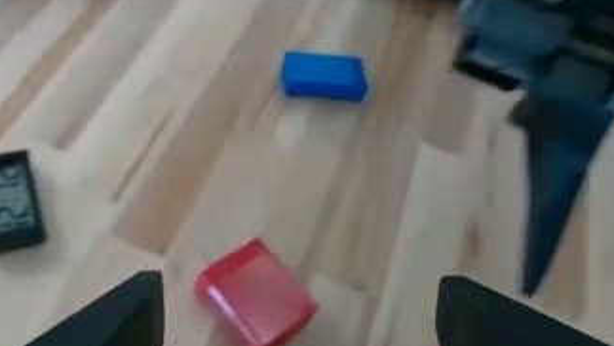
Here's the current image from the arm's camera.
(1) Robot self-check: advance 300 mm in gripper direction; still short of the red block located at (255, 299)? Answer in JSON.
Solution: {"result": false}
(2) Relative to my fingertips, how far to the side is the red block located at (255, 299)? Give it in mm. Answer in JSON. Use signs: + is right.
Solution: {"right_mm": -4}
